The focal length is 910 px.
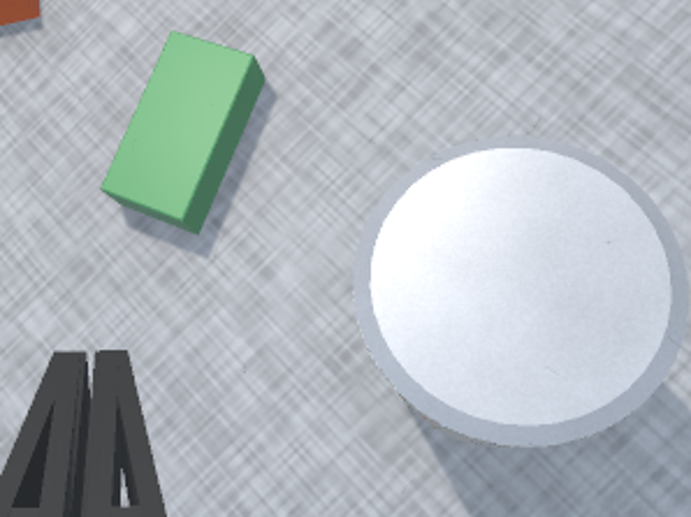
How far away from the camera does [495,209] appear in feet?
0.663

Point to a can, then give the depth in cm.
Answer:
(520, 293), 19.8 cm

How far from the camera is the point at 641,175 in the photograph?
12.78 inches

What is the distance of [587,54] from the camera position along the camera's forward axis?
1.096ft

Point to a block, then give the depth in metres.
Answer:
(184, 130), 0.317 metres

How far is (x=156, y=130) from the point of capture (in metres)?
0.318

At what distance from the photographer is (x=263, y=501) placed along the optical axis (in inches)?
12.38

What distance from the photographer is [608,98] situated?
0.331 metres
